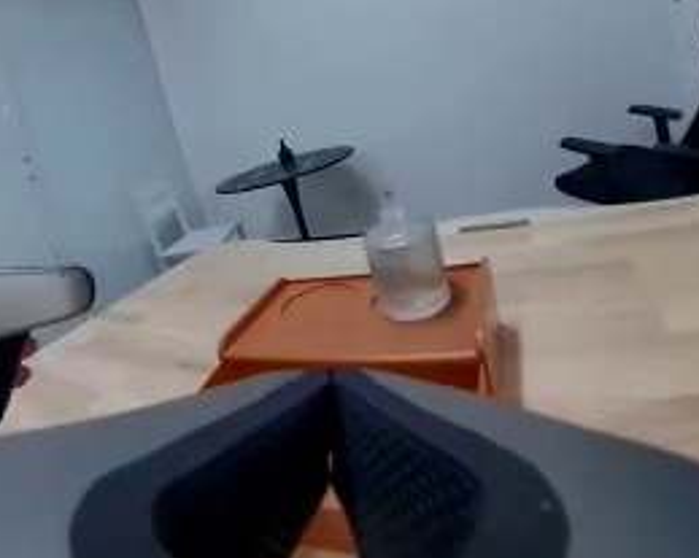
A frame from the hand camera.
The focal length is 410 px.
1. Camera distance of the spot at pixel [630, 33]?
Approximately 59.1 inches.
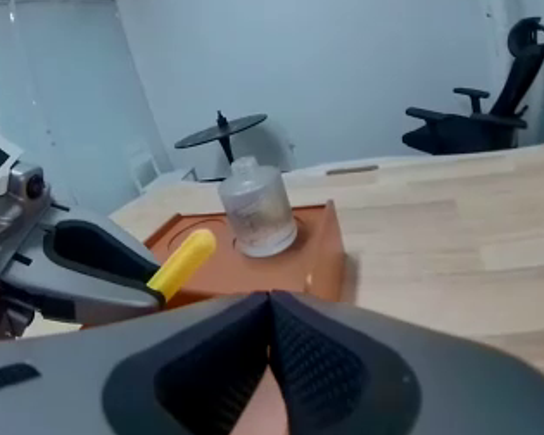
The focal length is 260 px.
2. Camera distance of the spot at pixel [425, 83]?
Approximately 62.1 inches.
